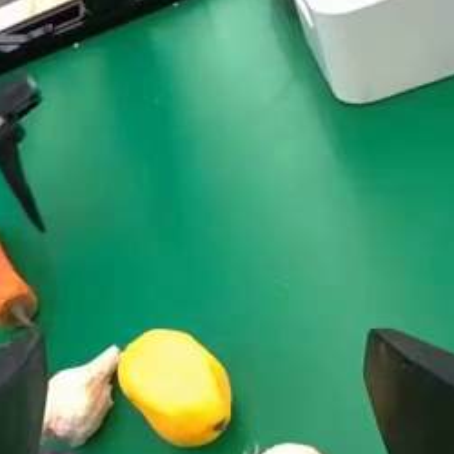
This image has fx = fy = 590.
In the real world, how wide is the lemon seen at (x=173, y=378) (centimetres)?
~4.6 centimetres.
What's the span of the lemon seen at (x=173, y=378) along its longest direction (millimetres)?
~64 millimetres.
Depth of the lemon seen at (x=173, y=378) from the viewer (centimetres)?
~29.5 centimetres.
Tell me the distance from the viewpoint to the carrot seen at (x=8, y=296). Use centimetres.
~39.7 centimetres.
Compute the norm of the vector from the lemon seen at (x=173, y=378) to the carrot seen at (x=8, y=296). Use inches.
~5.9 inches.
